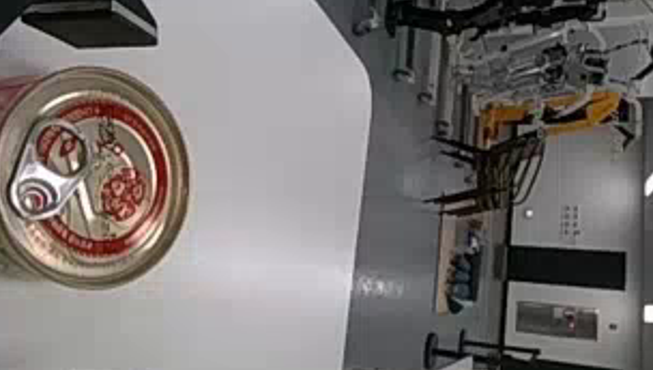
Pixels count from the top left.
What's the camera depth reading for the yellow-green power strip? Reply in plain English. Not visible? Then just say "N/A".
N/A
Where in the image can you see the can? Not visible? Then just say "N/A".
(93, 175)
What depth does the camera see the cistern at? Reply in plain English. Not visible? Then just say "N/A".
N/A
